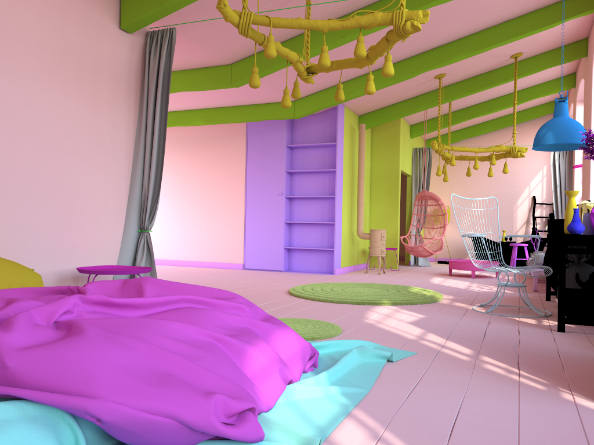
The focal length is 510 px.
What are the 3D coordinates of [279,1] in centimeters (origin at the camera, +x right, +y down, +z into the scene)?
(-19, -242, 547)

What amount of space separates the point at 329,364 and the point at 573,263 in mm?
3852

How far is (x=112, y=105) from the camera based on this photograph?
4.78m

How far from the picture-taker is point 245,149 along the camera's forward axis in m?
9.81

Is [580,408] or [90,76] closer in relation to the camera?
[580,408]

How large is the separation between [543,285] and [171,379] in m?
7.54

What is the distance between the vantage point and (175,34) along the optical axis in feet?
16.6

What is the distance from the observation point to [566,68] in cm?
1010

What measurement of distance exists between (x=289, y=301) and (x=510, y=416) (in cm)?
360

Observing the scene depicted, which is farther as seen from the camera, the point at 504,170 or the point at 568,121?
the point at 504,170

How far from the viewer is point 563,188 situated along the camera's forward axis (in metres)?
10.8

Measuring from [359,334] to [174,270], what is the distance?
589 centimetres

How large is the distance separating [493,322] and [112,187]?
3.72m

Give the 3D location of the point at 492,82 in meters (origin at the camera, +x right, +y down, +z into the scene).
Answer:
(3.51, -2.62, 9.22)

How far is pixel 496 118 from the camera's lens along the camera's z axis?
12981 millimetres

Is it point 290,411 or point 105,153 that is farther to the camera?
point 105,153

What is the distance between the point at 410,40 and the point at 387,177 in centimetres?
409

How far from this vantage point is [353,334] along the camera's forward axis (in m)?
4.01

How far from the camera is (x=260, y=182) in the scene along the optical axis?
9.66 m

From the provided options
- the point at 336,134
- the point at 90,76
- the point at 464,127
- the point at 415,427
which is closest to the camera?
the point at 415,427

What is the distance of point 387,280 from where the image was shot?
27.6 feet

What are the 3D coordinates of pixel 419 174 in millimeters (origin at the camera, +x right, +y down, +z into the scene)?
(2852, -1270, 12015)

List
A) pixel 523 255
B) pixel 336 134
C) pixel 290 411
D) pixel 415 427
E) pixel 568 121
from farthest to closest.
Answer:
pixel 523 255 → pixel 336 134 → pixel 568 121 → pixel 290 411 → pixel 415 427
